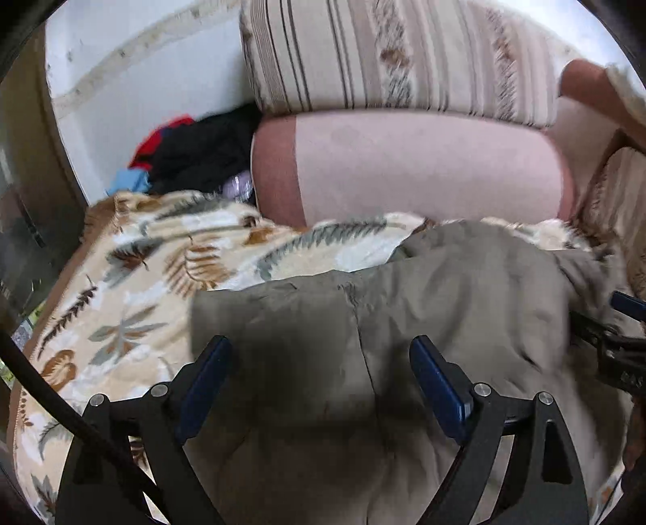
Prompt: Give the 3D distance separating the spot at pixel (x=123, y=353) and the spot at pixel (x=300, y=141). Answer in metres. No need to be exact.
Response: 0.45 metres

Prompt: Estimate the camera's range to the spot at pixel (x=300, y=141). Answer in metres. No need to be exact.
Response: 0.40 metres

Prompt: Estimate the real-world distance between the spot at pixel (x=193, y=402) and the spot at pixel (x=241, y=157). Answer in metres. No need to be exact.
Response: 0.53 metres

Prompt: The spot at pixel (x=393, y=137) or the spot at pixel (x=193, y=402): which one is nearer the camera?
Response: The spot at pixel (x=193, y=402)

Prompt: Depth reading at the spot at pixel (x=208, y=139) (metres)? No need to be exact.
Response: 0.49 metres

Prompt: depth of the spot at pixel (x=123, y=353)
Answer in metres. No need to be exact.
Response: 0.26 metres

